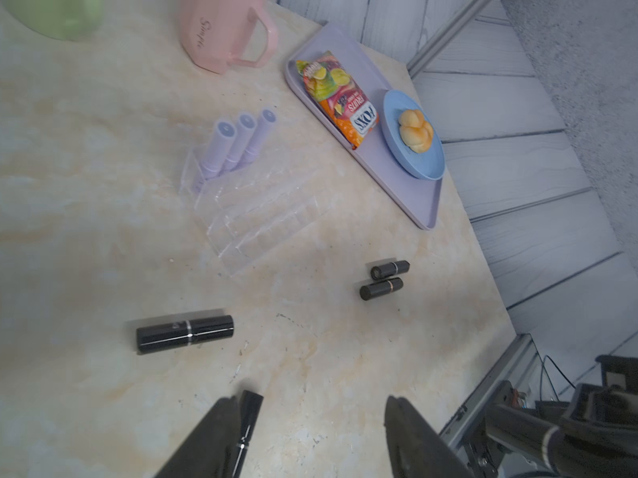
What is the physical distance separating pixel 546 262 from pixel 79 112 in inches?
34.78

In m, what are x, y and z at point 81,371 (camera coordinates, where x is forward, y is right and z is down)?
(0.175, -0.168, 0.087)

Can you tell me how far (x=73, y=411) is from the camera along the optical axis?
0.545 ft

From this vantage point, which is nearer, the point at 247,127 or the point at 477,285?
the point at 247,127

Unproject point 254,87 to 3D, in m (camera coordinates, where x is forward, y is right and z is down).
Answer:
(0.377, -0.090, -0.196)

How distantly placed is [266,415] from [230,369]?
0.176 ft

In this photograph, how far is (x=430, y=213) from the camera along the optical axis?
0.558 m

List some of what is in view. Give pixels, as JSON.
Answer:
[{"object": "clear organizer", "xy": [257, 211]}]

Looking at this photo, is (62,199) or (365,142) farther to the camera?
(365,142)

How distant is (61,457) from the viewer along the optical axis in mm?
156

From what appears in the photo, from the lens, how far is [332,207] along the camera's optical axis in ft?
1.292

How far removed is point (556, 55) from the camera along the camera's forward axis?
2.032ft

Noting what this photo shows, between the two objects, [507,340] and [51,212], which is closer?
[51,212]

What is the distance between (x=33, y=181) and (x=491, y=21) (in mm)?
897

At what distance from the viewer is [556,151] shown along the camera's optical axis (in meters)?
0.631

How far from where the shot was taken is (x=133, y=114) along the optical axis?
260 millimetres

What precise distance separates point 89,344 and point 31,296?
0.049 m

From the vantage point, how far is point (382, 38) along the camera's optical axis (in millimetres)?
669
